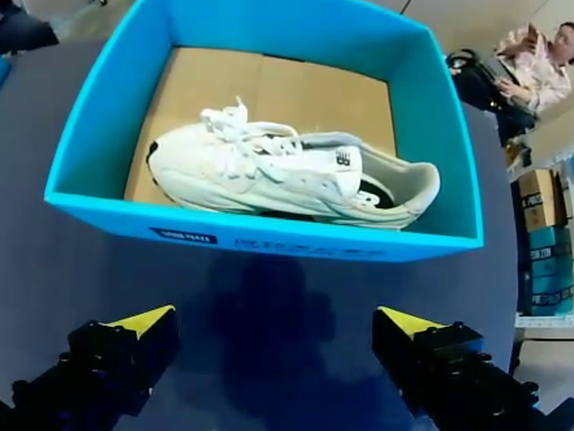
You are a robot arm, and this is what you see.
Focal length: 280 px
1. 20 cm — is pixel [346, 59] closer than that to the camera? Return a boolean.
False
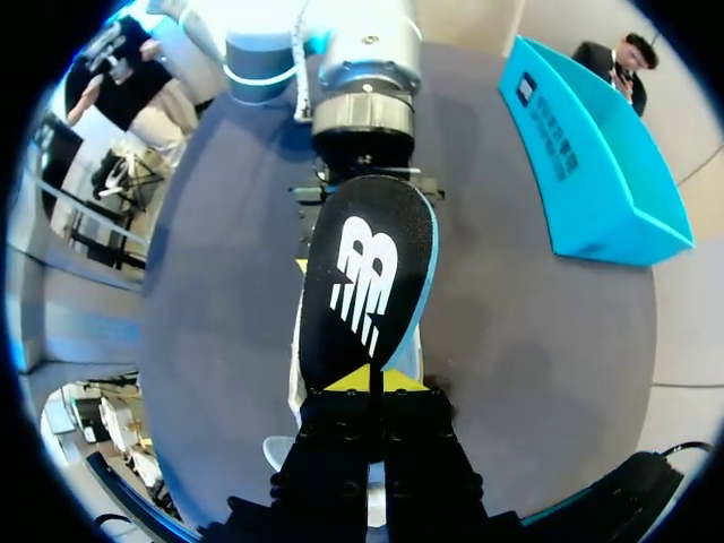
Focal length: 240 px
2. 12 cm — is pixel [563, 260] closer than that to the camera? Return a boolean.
False
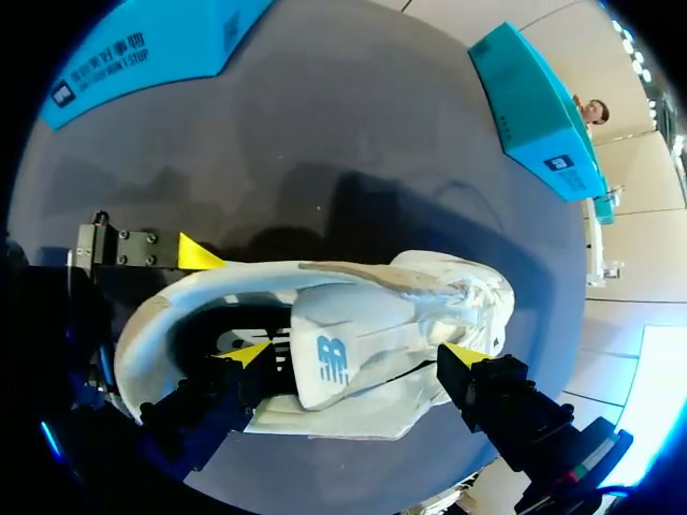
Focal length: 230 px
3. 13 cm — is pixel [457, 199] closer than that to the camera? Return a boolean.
False
